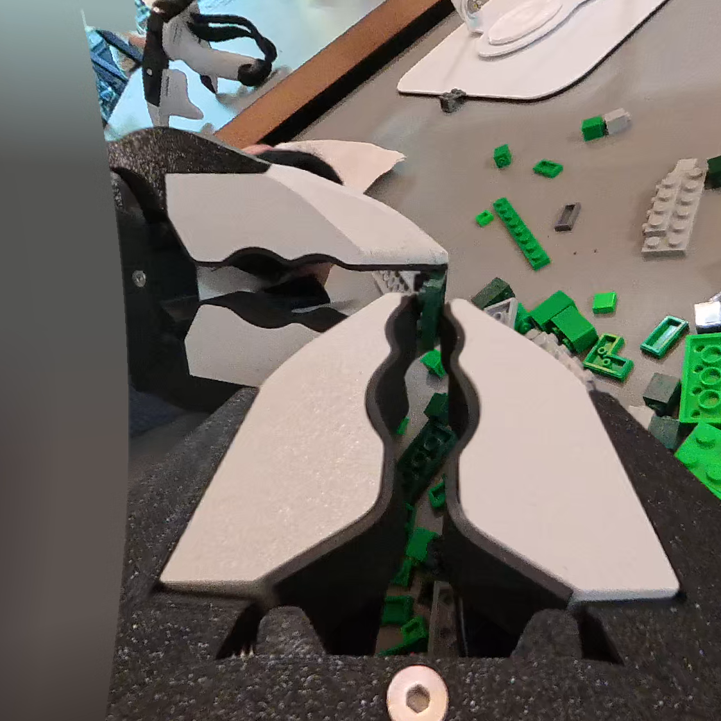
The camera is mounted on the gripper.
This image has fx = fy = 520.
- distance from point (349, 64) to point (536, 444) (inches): 22
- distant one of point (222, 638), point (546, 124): point (546, 124)
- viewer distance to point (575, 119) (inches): 11
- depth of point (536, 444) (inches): 3
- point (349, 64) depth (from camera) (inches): 21
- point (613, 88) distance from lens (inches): 11
